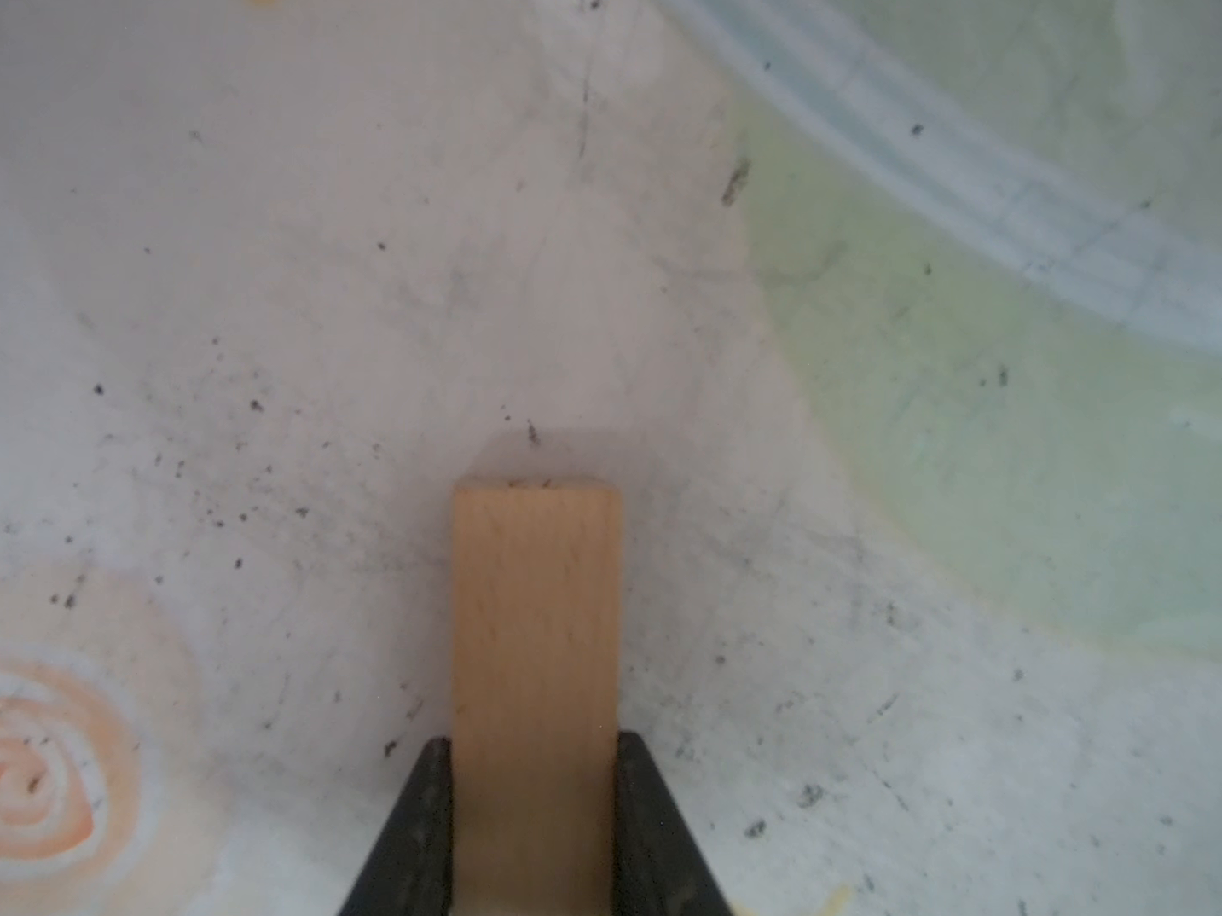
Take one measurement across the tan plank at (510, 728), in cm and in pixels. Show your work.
True size ≈ 2.4 cm
Edge pixels: (453, 728), (616, 728)
Apparent size = 616 - 453 = 163 px
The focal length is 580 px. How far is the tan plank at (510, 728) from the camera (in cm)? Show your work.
Distance from the camera = focal length * true size / apparent size = 580 * 2.4 / 163 = 8.5 cm
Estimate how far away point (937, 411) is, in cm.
10.3
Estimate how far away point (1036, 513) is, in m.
0.106
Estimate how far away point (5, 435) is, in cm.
8.9
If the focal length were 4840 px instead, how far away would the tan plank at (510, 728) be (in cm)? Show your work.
Distance from the camera = focal length * true size / apparent size = 4840 * 2.4 / 163 = 71.3 cm
